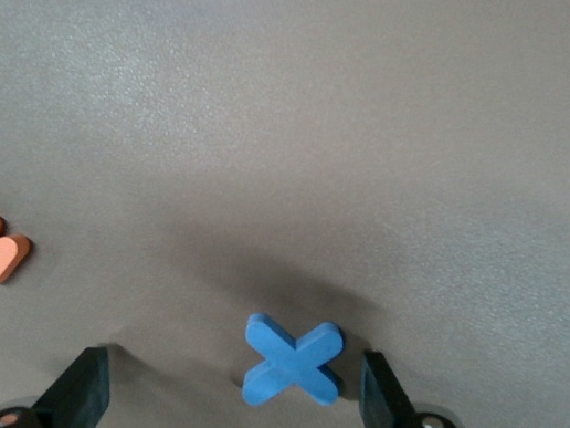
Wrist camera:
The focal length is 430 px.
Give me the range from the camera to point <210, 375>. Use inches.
5.9 inches

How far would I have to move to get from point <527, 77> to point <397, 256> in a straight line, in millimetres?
71 millimetres

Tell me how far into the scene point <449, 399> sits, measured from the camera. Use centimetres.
15.4 centimetres

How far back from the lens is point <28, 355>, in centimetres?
14.7 centimetres

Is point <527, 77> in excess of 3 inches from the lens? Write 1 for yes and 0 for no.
1

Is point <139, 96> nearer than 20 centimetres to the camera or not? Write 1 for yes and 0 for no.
1

